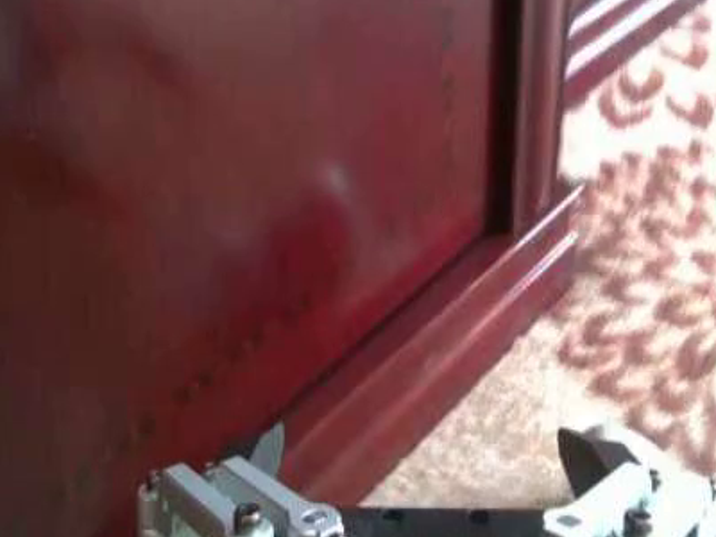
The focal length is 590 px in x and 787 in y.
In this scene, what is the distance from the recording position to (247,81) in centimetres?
24.0

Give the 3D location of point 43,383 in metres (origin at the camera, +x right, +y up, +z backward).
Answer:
(-0.122, -0.034, -0.234)

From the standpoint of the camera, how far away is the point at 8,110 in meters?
0.192

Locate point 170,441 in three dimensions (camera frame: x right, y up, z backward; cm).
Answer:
(-8.8, -6.1, -28.3)

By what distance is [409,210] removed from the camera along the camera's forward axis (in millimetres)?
331

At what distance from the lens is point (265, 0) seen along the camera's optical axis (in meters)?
0.232

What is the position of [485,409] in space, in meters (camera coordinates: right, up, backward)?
(0.088, -0.072, -0.394)

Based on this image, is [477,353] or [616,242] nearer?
[477,353]

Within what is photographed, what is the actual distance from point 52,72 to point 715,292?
1.432 feet

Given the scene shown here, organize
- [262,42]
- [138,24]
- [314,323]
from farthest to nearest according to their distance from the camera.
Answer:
[314,323] → [262,42] → [138,24]

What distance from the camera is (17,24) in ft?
0.607

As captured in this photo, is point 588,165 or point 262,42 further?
point 588,165

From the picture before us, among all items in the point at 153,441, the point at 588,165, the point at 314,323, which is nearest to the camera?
the point at 153,441

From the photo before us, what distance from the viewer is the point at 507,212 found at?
0.380 metres

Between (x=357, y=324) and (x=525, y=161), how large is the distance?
134 mm

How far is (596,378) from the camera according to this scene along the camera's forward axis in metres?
0.393

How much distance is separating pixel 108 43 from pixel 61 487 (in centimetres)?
14.4

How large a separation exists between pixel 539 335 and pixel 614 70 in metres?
0.313

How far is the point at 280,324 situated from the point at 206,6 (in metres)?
0.126

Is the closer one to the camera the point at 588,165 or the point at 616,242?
the point at 616,242

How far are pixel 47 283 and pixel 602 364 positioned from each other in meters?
0.340

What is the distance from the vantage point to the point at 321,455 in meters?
0.325

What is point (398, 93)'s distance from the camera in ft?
0.961
